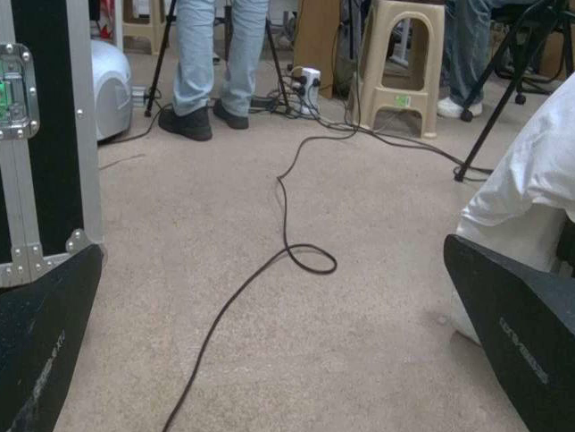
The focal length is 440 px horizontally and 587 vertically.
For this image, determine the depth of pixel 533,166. Around 70.1 centimeters.
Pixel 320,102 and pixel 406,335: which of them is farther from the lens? Pixel 320,102 is the more distant one.
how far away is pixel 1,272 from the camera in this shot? Maybe 56.9 centimeters.
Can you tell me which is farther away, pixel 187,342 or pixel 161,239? Pixel 161,239, it's more distant.
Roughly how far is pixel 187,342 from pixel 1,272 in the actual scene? Around 31.6 centimeters, point to point.
